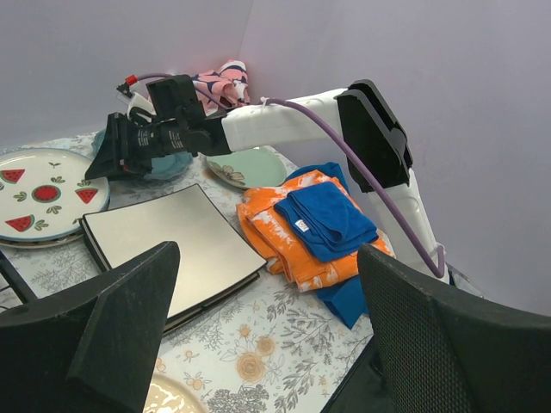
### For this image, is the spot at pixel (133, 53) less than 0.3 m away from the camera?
No

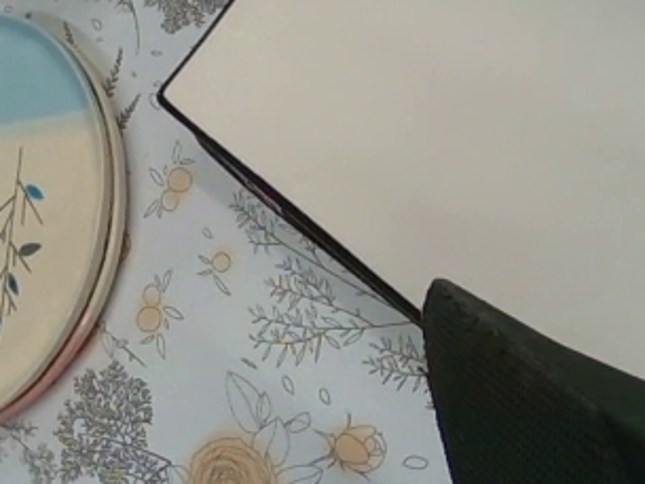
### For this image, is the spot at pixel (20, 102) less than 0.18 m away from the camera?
No

